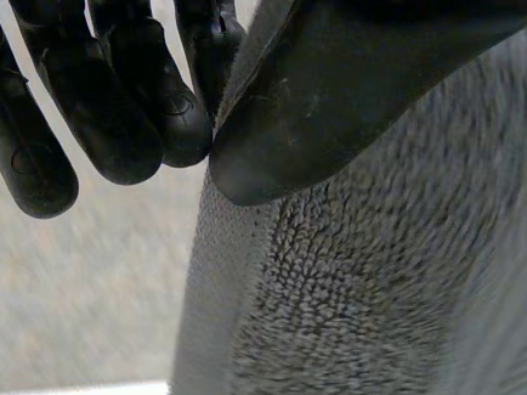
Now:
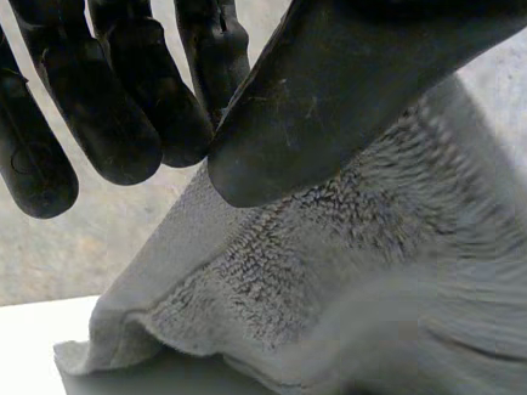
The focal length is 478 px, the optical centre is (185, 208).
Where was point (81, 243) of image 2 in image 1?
[23, 340]
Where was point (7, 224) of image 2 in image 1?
out of view
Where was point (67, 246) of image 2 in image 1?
[8, 342]
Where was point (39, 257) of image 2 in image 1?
out of view
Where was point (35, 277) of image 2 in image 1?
out of view
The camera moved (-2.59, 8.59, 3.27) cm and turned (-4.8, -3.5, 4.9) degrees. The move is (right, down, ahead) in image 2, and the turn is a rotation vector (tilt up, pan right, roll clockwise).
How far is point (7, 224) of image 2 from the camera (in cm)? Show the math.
Same point in image 1: out of view, so can't triangulate
Estimated depth ≈ 55.0 cm
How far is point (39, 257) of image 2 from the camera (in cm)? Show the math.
Same point in image 1: out of view, so can't triangulate
Estimated depth ≈ 56.4 cm
